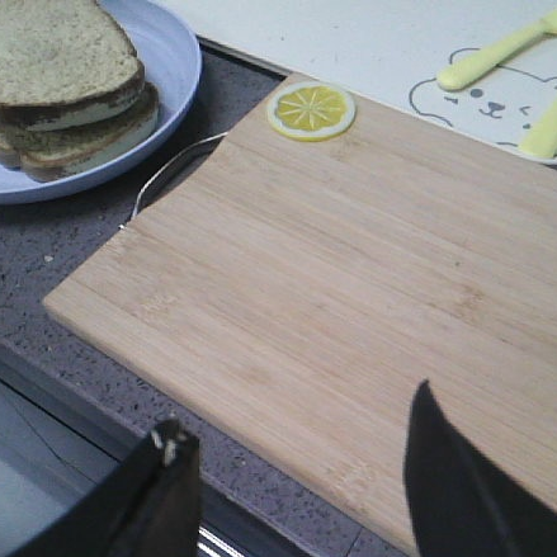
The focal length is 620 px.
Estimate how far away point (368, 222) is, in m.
0.356
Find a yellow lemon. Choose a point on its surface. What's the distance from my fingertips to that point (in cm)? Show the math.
Where the fingertips would meet: pixel (301, 461), depth ≈ 11.7 cm
Yellow lemon: pixel (310, 111), depth ≈ 41.0 cm
Ahead = object depth - fingertip depth = 41.0 - 11.7 = 29.3 cm
Right of the fingertips ≈ 1.3 cm
Down from the fingertips ≈ -14.9 cm
Total distance = sqrt(ahead^2 + right^2 + down^2) = sqrt(29.3^2 + 1.3^2 + (-14.9)^2) = 32.9 cm
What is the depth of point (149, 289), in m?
0.331
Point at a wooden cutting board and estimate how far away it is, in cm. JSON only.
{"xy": [307, 279], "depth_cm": 33.3}
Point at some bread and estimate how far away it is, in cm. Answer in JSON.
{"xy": [42, 64], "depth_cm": 38.5}
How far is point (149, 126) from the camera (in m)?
0.414
